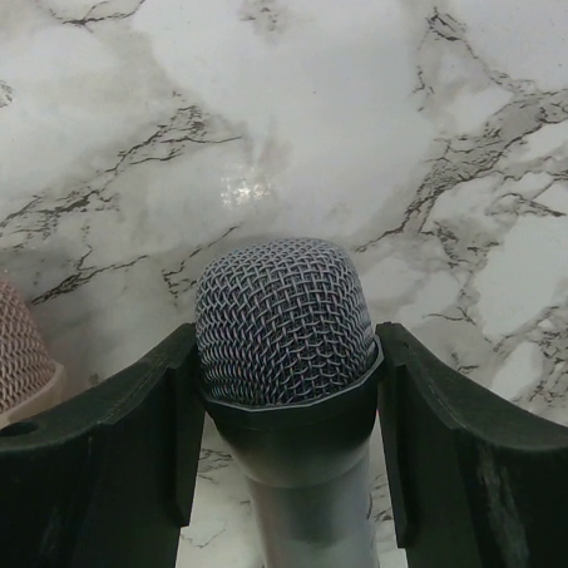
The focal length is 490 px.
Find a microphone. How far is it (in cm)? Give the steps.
Pixel: (290, 349)
Endpoints: (205, 403), (376, 403)
Size in pixels = 376 - 205 = 171 px
Physical size ≈ 4.1 cm
Distance = focal length · physical size / size in pixels = 490 · 4.1 / 171 = 11.7 cm
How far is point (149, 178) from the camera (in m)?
0.15
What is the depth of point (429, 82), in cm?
16.6
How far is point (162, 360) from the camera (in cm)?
10.9
